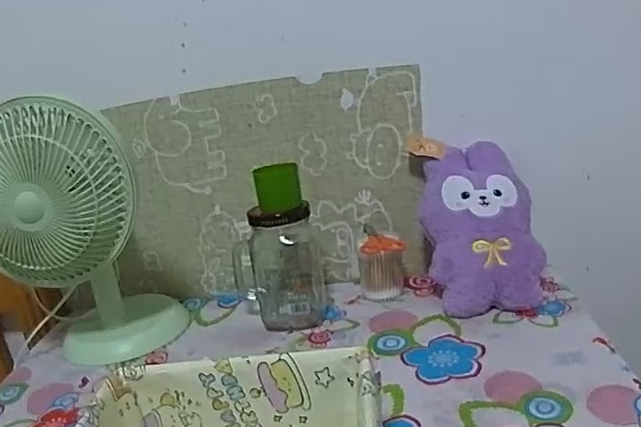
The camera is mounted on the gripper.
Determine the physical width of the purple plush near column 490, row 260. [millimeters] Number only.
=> 121
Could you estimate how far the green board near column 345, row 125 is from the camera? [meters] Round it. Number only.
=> 0.71
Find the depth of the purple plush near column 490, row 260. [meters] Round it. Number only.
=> 0.63
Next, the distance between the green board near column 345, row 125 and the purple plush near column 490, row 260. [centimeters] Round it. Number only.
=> 26
